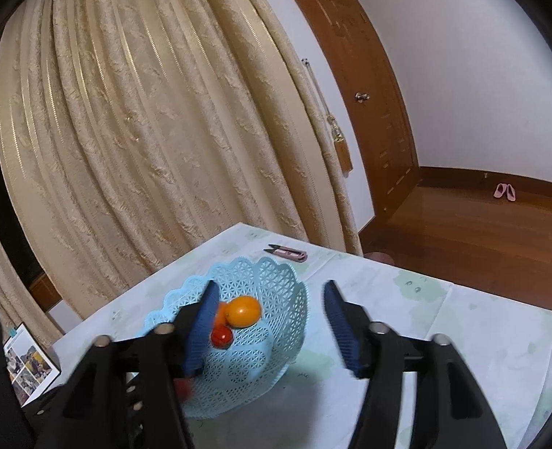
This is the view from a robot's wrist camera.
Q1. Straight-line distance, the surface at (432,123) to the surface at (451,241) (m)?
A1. 1.193m

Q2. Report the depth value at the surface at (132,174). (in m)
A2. 0.614m

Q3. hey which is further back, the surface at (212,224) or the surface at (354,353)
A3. the surface at (212,224)

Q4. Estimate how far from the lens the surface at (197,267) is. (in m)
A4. 0.444m

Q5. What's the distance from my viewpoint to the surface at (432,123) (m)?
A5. 1.586m

